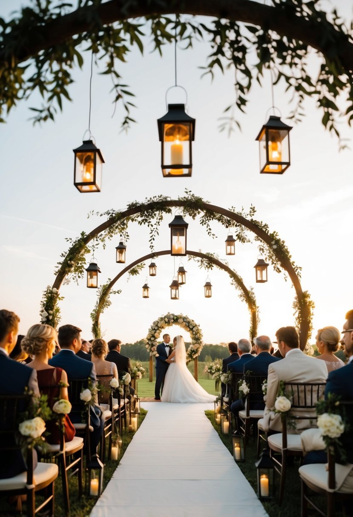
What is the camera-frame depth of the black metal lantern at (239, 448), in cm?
590.6
